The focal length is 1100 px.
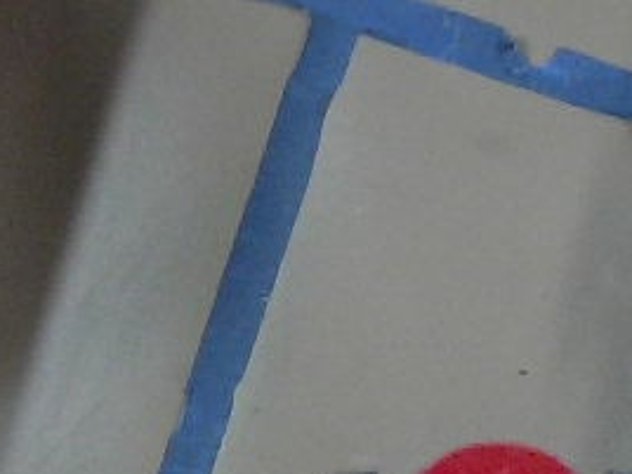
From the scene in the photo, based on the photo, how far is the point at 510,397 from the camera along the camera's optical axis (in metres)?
0.219

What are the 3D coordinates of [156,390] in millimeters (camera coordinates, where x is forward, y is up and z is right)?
(221, -30, -31)

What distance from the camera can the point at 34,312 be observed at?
219 millimetres

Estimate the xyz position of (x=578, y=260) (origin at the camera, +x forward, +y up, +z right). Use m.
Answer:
(0.212, -0.005, 0.052)

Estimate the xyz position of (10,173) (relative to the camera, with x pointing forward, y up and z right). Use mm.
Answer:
(213, 12, -58)

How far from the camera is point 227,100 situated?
0.208 meters

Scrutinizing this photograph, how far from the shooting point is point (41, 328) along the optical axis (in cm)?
22.0

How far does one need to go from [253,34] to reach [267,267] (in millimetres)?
45

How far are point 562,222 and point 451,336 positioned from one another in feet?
0.103

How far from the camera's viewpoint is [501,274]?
0.214 m

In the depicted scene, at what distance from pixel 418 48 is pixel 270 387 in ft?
0.239

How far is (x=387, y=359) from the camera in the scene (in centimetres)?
21.8

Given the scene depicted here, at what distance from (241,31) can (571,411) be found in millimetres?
99

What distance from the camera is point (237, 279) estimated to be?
0.708 feet

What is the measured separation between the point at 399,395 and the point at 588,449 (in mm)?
40

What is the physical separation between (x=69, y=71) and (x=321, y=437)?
0.284 ft

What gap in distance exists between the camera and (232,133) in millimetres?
209

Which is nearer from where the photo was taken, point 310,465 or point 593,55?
point 593,55

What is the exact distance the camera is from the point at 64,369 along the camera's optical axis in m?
0.221
